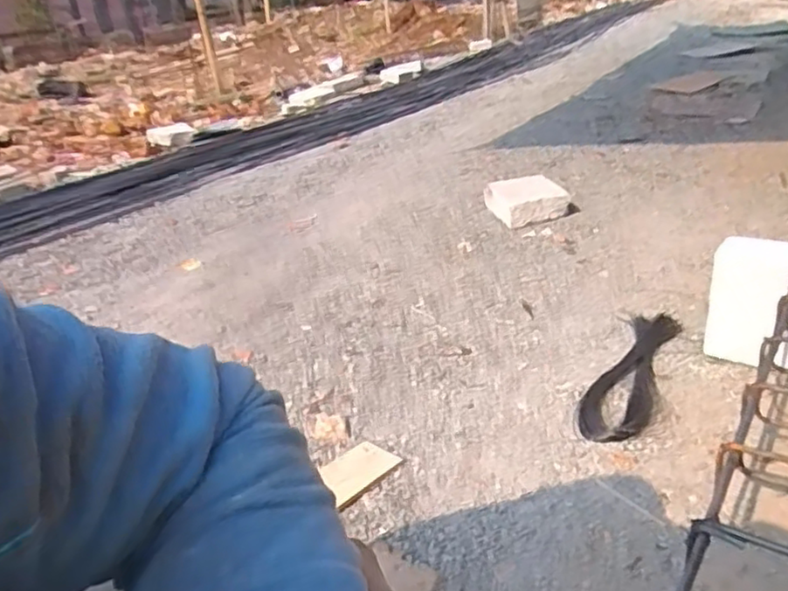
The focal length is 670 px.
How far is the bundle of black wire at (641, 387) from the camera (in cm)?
117.6
